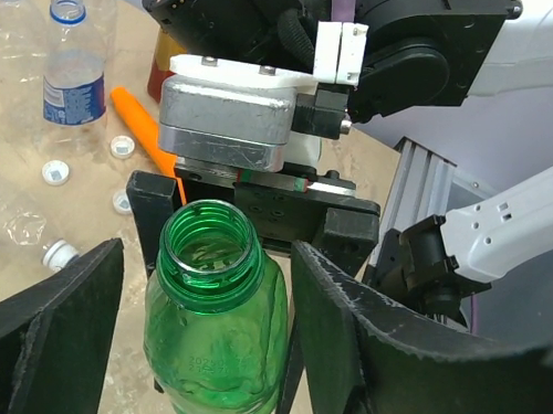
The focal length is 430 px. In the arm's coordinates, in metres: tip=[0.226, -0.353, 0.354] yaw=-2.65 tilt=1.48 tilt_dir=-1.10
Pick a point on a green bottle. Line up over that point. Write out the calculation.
Green bottle: at (216, 336)
Going straight down, the gripper lands at: (139, 405)
Error right in the picture ≈ 0.005 m
Error up in the picture ≈ -0.029 m (as if seen from straight overhead; perspective puts the point's pixel above the landing spot)
Picture right, in the arm's axes = (cos(yaw), sin(yaw)) = (cos(-2.65), sin(-2.65)) = (-0.882, -0.472)
Picture up, in the arm's axes = (-sin(yaw), cos(yaw)) = (0.472, -0.882)
Move = error right × picture right + error up × picture up = 0.005 × (-0.882, -0.472) + (-0.029) × (0.472, -0.882) = (-0.018, 0.023) m
New position = tip + move = (0.226, -0.353) + (-0.018, 0.023) = (0.208, -0.330) m
Length of the move = √((-0.018)² + 0.023²) = 0.029 m
Lined up before the move (within 0.02 m)? 0.029 ≥ 0.02, so no
